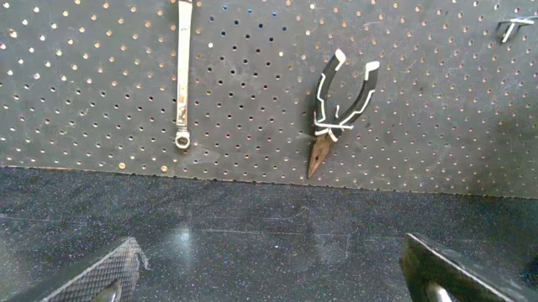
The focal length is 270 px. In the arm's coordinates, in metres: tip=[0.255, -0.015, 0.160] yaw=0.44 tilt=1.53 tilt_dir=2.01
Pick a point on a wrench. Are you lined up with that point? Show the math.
Wrench: at (182, 75)
Where the gripper would land, going straight down: below the picture
Error right in the picture: about -0.104 m
Error up in the picture: about 0.228 m
Picture right, in the arm's axes = (cos(yaw), sin(yaw)) = (cos(0.44), sin(0.44)) = (0.905, 0.426)
Picture up, in the arm's axes = (-sin(yaw), cos(yaw)) = (-0.426, 0.905)
Move = error right * picture right + error up * picture up = -0.104 * (0.905, 0.426) + 0.228 * (-0.426, 0.905) = (-0.191, 0.162) m
Goal = tip + move = (0.255, -0.015) + (-0.191, 0.162) = (0.064, 0.147) m
Distance to move = sqrt((-0.191)^2 + 0.162^2) = 0.250 m
Lined up (within 0.02 m)? 0.250 >= 0.02, so no
